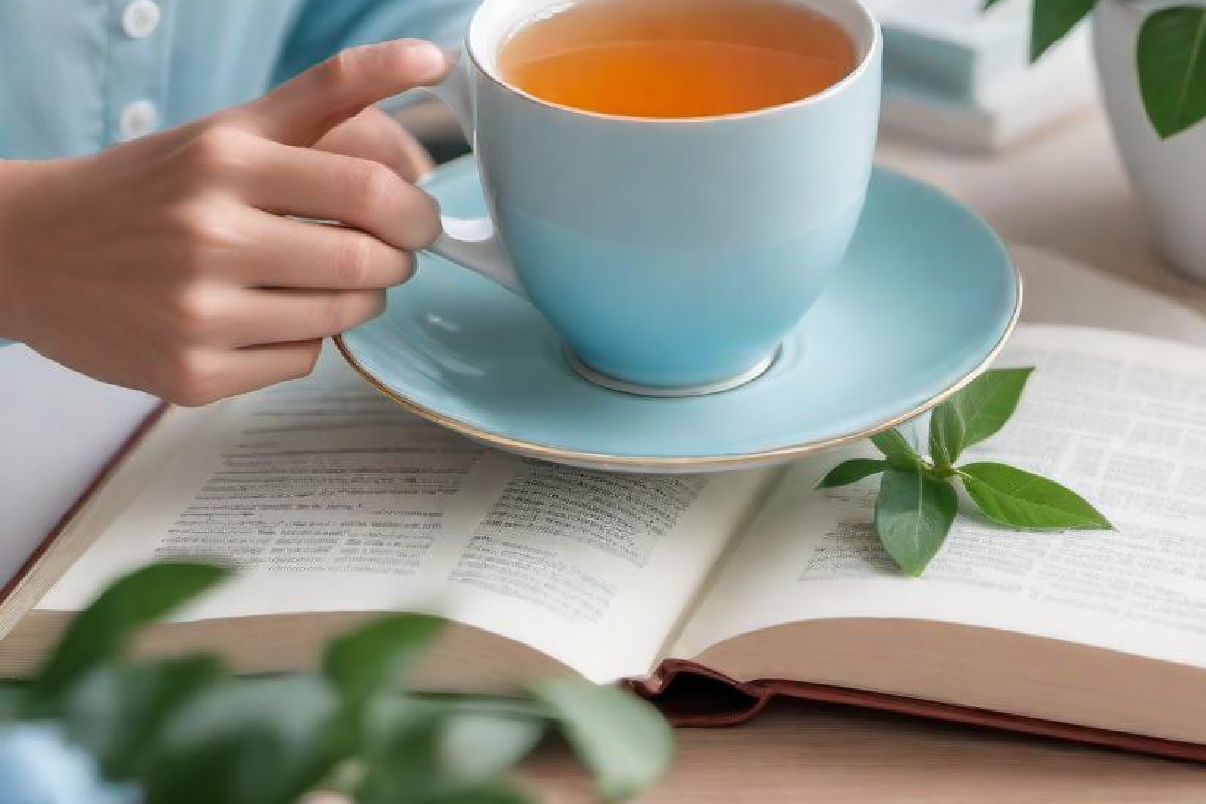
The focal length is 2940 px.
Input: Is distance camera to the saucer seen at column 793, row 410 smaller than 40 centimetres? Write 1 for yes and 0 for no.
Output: 0
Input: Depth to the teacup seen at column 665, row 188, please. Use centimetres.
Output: ~65.7 centimetres
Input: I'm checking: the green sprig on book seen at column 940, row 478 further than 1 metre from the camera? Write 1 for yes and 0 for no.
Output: 0
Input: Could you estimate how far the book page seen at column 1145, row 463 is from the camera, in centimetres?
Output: ~70.0 centimetres
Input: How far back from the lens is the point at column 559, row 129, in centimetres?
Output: ~66.0 centimetres
